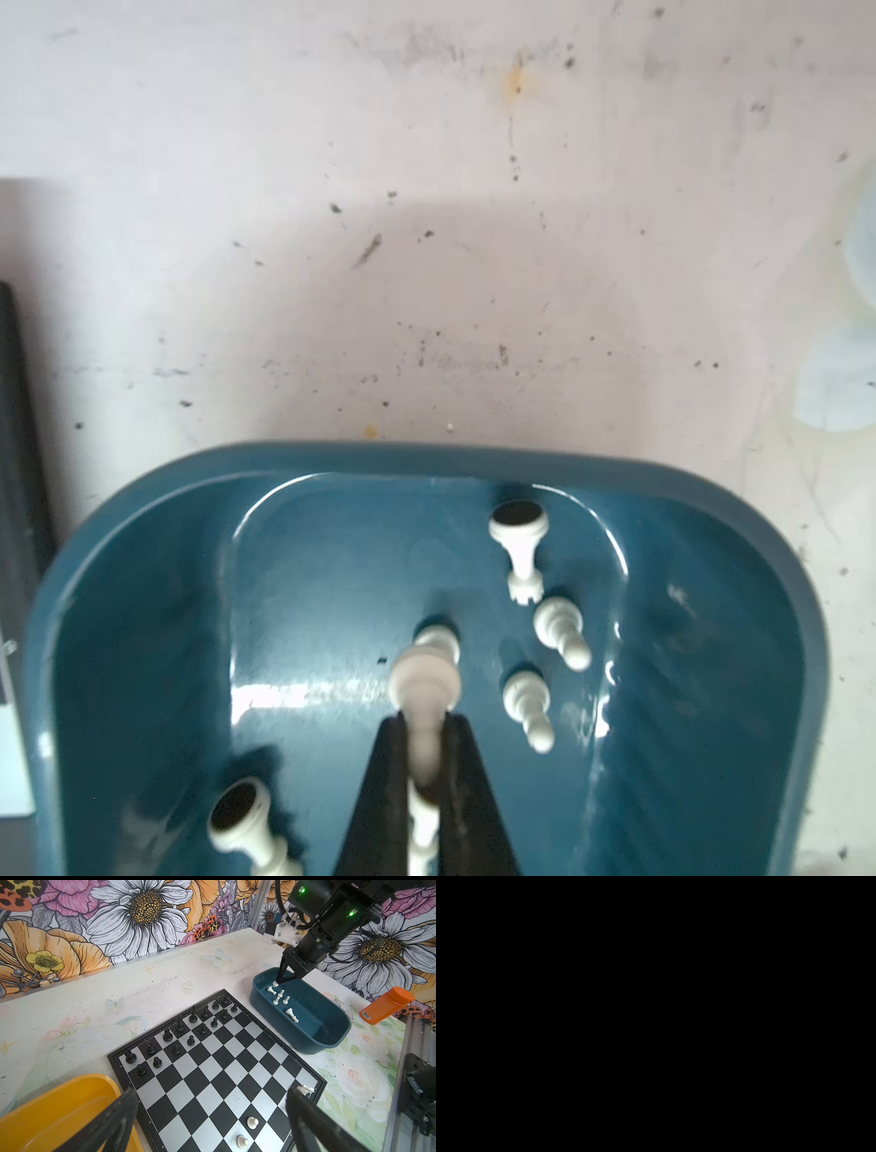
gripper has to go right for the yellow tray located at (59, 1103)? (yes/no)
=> no
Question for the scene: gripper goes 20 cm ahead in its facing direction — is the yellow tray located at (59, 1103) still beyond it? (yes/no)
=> no
